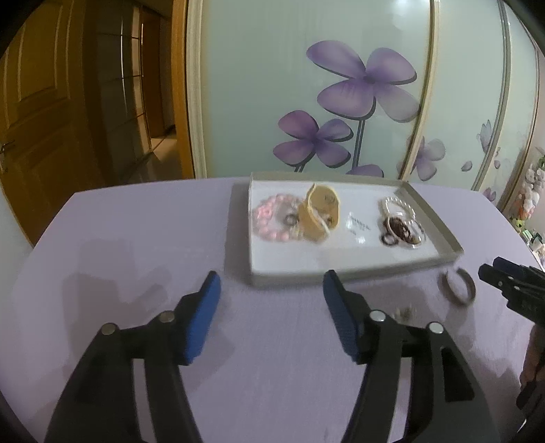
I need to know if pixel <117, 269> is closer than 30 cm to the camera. Yes.
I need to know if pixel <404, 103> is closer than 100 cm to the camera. Yes.
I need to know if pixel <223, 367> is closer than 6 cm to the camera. No.
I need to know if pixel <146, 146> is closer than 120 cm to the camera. No.
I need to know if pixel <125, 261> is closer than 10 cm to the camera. No.
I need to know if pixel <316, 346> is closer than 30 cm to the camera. Yes.
